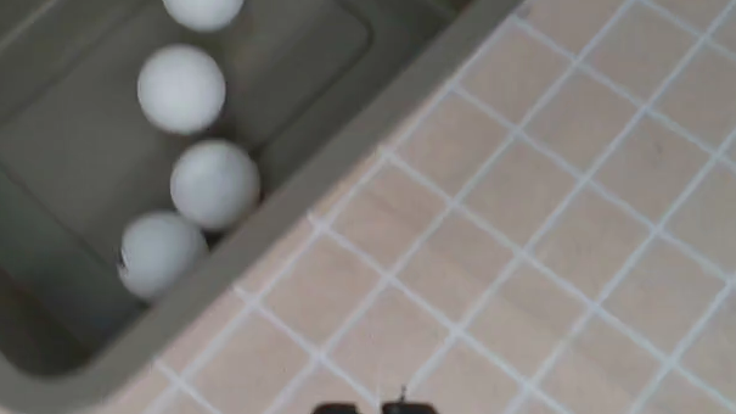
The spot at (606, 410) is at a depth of 18.4 in.
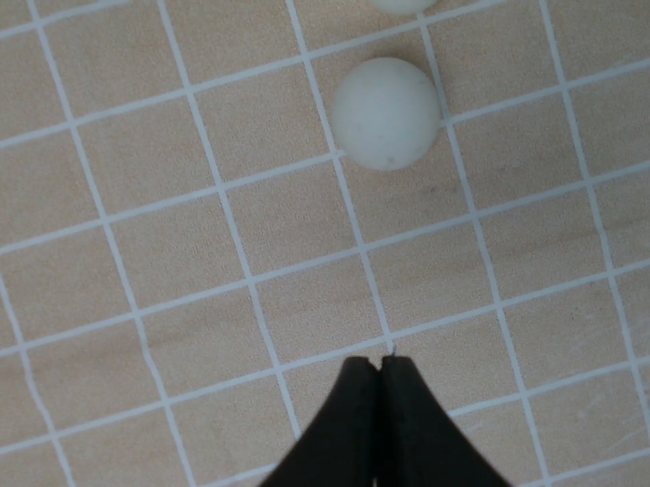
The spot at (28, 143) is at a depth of 9.7 in.
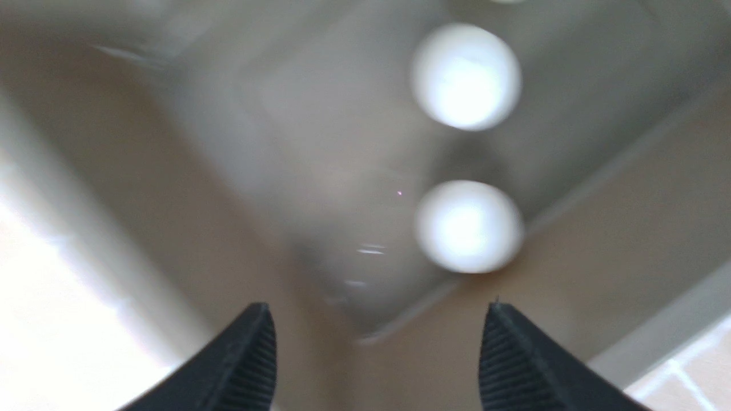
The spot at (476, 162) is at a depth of 9.4 in.
